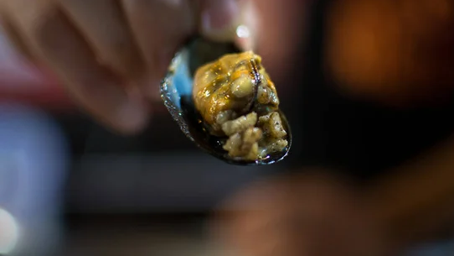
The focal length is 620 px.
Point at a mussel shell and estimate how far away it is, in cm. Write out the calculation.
Position in the image: (186, 105)
Edges: (176, 54), (245, 164)
Span in the image = √((245 - 176)² + (164 - 54)²) = 130 px
True span ≈ 5.0 cm
Depth = focal length × true span / span in the image = 620 × 5.0 / 130 = 23.8 cm
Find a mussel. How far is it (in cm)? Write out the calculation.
Position in the image: (226, 103)
Edges: (177, 53), (280, 160)
Span in the image = √((280 - 177)² + (160 - 53)²) = 149 px
True span ≈ 5.1 cm
Depth = focal length × true span / span in the image = 620 × 5.1 / 149 = 21.2 cm
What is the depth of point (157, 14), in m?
0.25
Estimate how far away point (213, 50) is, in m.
0.27
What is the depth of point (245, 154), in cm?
20.8
